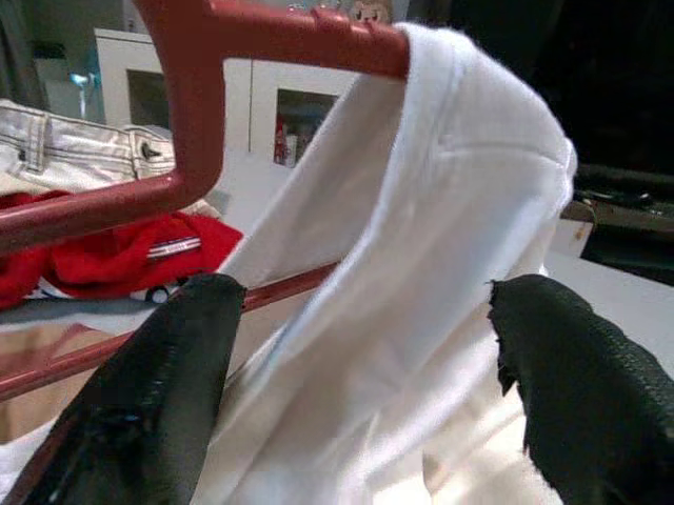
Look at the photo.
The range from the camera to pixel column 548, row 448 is 7.6 centimetres.
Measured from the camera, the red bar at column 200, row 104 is 6.7 centimetres away.
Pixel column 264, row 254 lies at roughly 9.8 centimetres from the camera.
